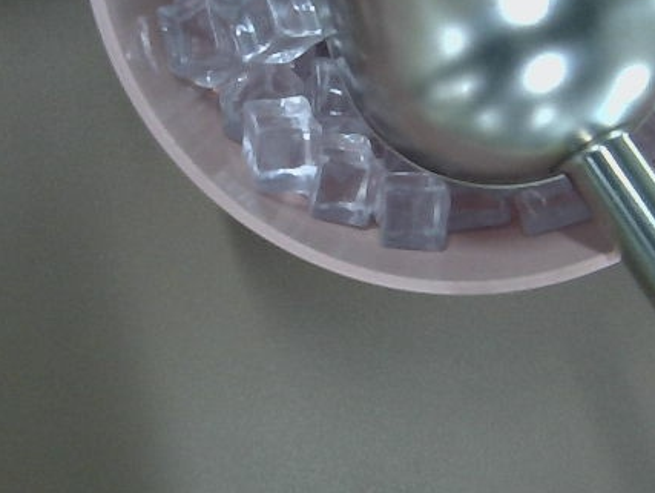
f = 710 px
Find the depth of the spot at pixel (256, 54). In cm, please. 22
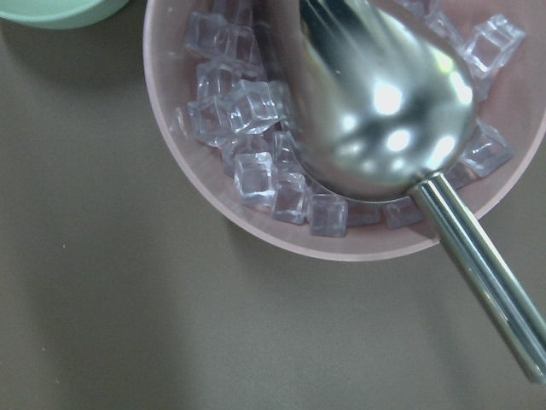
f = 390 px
Find the depth of the spot at pixel (14, 159). In cm, please. 28
